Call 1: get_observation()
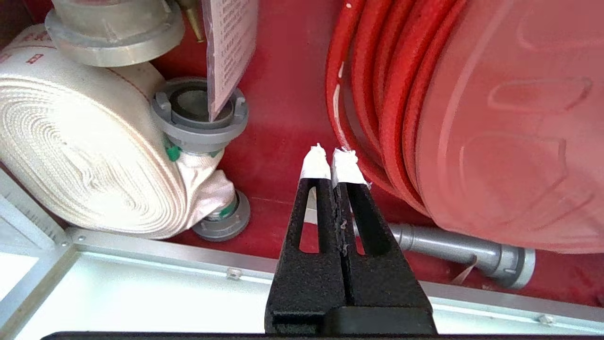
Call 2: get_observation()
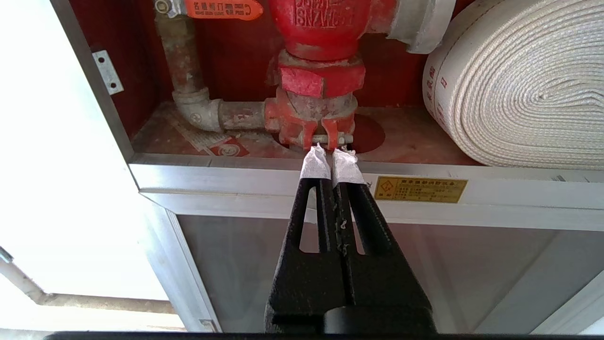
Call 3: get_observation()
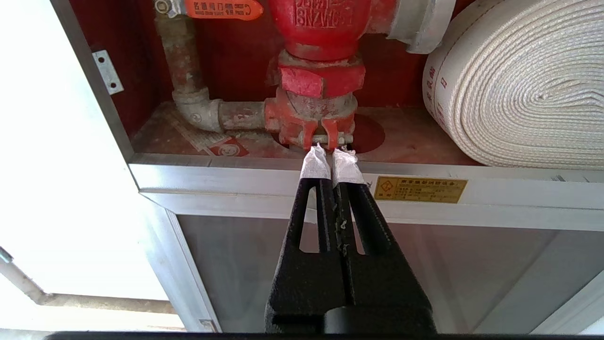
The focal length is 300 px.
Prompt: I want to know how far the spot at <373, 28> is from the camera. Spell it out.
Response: Eleven inches

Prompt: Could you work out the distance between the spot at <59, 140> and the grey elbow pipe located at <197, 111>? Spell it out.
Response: Sixteen inches

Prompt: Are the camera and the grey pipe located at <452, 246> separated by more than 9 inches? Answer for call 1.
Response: Yep

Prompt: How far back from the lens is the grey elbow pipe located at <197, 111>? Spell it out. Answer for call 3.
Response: Fourteen inches

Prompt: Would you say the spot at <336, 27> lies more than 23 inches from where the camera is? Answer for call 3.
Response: Nope

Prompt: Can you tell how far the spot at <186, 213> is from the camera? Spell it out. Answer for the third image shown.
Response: Fourteen inches

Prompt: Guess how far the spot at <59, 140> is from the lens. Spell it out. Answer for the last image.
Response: Twenty-three inches

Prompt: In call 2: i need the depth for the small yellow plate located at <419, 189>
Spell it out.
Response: Thirteen inches

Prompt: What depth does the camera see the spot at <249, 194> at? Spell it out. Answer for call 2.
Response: Thirteen inches

